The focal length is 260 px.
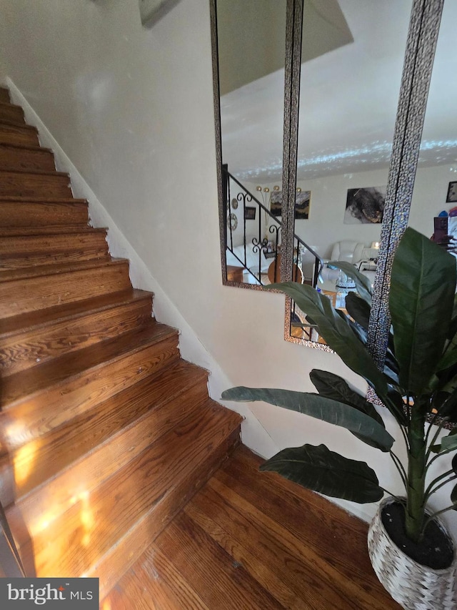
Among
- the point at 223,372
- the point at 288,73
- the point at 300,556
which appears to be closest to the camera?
the point at 288,73

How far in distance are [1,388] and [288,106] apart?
1569 millimetres

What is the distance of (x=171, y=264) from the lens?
4.96ft

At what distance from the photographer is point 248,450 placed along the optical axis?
1.49 meters

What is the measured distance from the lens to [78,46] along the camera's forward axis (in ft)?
5.01

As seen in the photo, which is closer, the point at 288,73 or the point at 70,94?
the point at 288,73

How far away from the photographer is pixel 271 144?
0.96 meters

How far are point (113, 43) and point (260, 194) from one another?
3.95 ft

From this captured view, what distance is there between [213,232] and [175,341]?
720 mm

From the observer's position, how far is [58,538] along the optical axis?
3.00 ft

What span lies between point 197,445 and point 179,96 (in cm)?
165

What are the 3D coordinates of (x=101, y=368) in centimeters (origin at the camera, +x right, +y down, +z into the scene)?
(-61, 31, 125)

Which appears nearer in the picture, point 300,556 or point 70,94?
point 300,556

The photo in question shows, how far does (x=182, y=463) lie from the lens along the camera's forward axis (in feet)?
3.95

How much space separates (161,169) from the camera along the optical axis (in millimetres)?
1349

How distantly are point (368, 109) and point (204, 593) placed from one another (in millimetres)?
1681

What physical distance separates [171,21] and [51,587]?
2.15 m

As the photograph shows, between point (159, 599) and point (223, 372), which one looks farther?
point (223, 372)

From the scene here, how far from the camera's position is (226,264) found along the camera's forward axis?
125 centimetres

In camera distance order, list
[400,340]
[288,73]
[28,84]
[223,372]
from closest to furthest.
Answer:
[400,340], [288,73], [223,372], [28,84]

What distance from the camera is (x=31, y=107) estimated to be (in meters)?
2.07

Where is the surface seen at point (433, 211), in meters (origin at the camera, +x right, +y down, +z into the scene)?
(0.57, -0.26, 0.71)

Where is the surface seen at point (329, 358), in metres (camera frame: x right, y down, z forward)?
(0.40, 0.21, 1.03)
